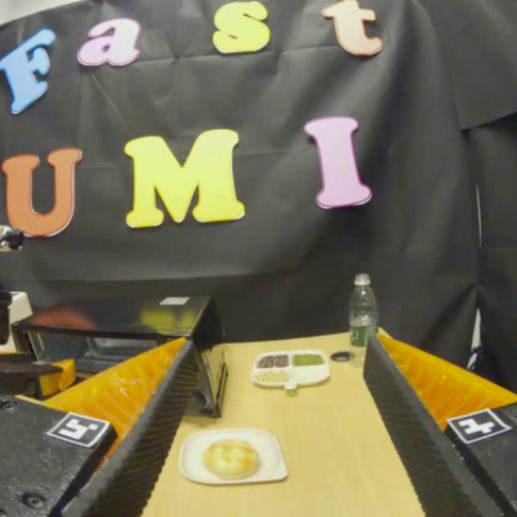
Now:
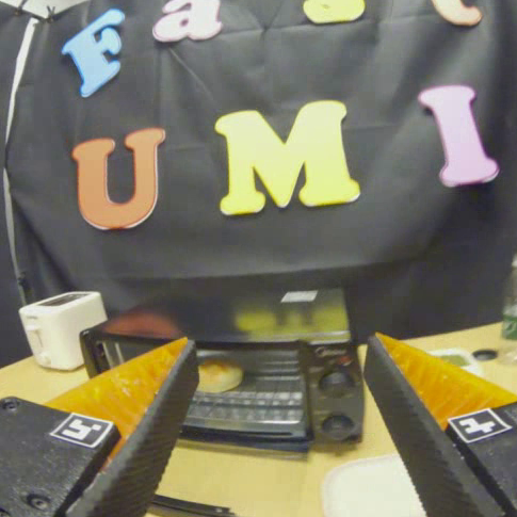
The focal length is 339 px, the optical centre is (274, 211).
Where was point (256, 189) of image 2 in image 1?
[156, 206]
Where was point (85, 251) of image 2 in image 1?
[13, 255]
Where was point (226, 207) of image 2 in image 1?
[131, 221]
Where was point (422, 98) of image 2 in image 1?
[308, 128]
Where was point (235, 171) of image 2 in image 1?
[139, 189]
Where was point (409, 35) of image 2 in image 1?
[307, 66]
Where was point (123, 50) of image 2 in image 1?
[50, 71]
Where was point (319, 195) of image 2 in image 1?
[209, 213]
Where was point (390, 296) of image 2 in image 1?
[270, 302]
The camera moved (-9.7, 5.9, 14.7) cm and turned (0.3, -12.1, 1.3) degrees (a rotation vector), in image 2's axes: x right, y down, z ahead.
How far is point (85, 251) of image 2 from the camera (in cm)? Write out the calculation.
Match in image 1: (13, 255)
Lens distortion: too large to triangulate
Estimated depth ≈ 90.4 cm
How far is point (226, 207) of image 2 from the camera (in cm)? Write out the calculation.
Match in image 1: (131, 221)
Lens distortion: too large to triangulate
Estimated depth ≈ 88.1 cm
